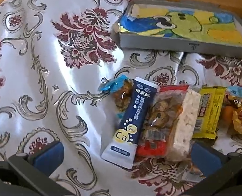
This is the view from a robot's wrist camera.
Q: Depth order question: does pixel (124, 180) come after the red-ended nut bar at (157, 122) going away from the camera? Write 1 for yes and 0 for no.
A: 0
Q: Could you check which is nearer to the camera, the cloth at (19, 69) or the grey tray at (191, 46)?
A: the cloth
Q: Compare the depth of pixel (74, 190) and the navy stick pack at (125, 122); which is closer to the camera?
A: pixel (74, 190)
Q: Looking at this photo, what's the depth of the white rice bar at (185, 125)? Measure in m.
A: about 0.276 m
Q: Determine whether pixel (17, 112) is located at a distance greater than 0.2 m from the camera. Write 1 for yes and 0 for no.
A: 1
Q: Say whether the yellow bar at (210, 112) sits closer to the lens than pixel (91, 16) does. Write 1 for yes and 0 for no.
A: 1
